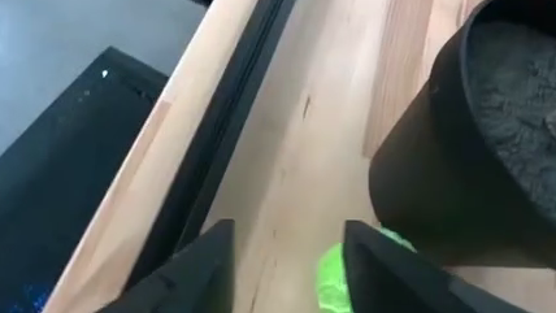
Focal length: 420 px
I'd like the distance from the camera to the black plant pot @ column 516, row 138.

16.2 cm

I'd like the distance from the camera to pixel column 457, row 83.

14.4 cm

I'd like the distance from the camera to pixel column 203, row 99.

21.1 cm

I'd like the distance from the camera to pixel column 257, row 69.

23.3 cm

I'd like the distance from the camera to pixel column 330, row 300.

18.5 cm

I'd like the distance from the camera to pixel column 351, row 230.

10.2 cm

